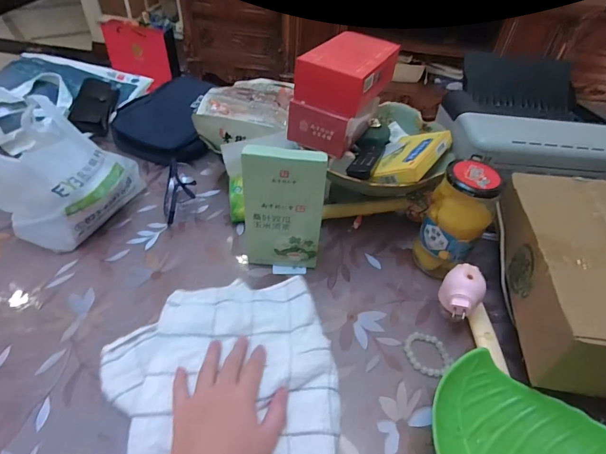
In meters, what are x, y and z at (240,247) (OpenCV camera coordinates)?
(-0.105, 0.035, 0.649)

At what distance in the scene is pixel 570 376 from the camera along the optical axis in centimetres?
39.5

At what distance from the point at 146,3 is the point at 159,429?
222.3cm

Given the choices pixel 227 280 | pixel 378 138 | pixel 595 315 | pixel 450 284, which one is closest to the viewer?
pixel 595 315

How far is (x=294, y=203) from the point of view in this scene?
52.8cm

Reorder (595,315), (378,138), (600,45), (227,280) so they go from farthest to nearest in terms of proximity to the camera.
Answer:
1. (600,45)
2. (378,138)
3. (227,280)
4. (595,315)

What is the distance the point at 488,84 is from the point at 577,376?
60.6 cm

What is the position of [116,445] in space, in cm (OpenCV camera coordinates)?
(-20.3, 23.9, 42.7)

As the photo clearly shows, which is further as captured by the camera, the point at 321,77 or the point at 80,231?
the point at 80,231

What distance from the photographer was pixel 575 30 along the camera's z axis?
1.68 metres

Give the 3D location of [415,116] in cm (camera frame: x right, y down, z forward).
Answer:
(22.8, -22.4, 75.3)

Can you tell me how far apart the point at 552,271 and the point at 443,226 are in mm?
164

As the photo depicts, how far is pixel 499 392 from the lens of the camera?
18.02 inches

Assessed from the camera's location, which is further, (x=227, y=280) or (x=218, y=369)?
(x=227, y=280)

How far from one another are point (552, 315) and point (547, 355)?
0.152ft

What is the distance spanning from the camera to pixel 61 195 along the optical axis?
22.65 inches

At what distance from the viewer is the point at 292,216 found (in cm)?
54.5

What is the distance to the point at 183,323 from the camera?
0.53 m

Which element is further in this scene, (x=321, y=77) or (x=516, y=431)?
(x=321, y=77)

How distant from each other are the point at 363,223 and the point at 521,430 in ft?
1.36

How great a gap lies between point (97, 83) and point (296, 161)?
0.69 meters

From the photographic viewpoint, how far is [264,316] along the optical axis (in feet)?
1.77

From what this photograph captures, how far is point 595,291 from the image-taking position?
412 mm
